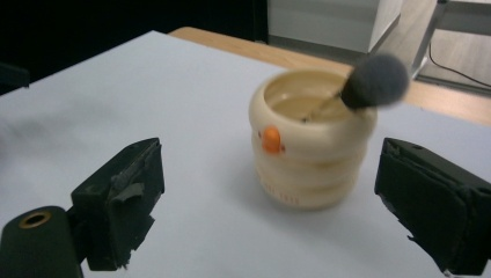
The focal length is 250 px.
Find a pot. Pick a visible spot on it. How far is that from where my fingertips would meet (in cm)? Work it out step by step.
Where the fingertips would meet: at (265, 153), depth ≈ 11.2 cm
Pot: at (313, 156), depth ≈ 18.5 cm
Ahead = object depth - fingertip depth = 18.5 - 11.2 = 7.3 cm
Right of the fingertips ≈ 4.1 cm
Down from the fingertips ≈ 0.7 cm
Total distance = √(ahead² + right² + down²) = √(7.3² + 4.1² + 0.7²) = 8.4 cm
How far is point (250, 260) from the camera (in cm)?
21.0
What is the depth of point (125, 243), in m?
0.069
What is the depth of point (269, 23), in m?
1.865
